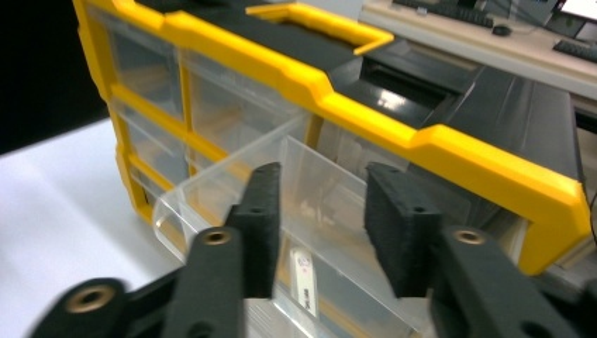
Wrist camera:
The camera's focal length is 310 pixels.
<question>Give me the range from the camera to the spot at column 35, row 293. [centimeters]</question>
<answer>Roughly 35.5 cm</answer>
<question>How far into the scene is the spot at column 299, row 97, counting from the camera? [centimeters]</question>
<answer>Roughly 17.3 cm</answer>
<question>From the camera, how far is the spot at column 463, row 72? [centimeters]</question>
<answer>Roughly 22.1 cm</answer>
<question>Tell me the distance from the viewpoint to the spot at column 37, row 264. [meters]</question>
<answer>Roughly 0.381 m</answer>
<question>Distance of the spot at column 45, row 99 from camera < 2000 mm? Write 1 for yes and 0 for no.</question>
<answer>1</answer>
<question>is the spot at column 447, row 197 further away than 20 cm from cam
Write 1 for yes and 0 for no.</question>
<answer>0</answer>
